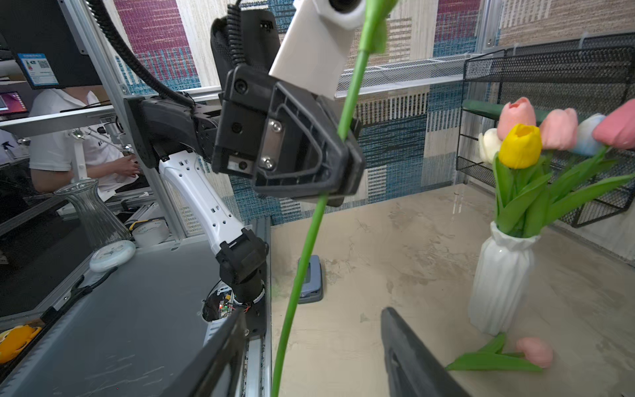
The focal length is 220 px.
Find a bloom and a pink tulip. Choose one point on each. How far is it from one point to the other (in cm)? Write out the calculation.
Bloom: at (559, 127), depth ≈ 24.3 cm
Pink tulip: at (517, 113), depth ≈ 24.4 cm
Offset in the image plane ≈ 4.8 cm
Depth offset = 24.4 - 24.3 = 0.1 cm
Straight-line distance = sqrt(offset in the image plane^2 + depth offset^2) = sqrt(4.8^2 + 0.1^2) = 4.8 cm
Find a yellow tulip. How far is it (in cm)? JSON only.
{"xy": [519, 154], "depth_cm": 23.6}
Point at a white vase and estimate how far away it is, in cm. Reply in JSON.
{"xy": [506, 259], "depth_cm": 31.2}
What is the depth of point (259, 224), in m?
0.764
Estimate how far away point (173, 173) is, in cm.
40.5
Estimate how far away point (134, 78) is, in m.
0.570
